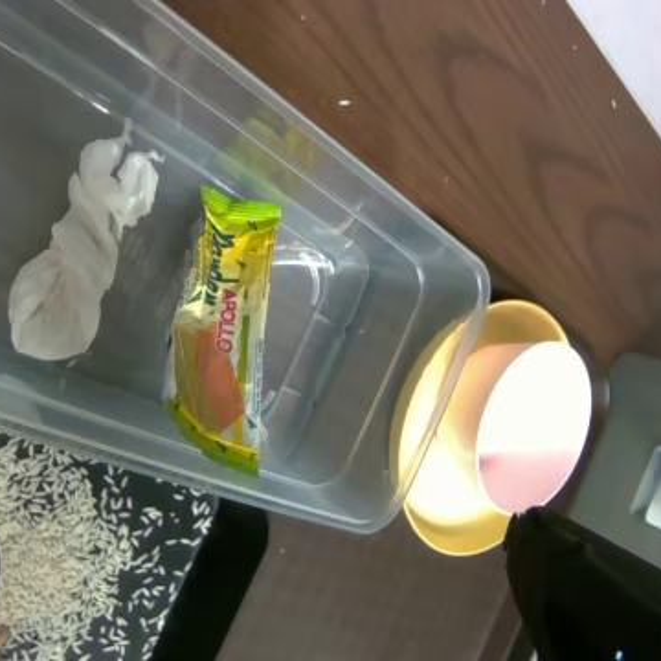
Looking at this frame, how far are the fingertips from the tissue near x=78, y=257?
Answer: 18.0 centimeters
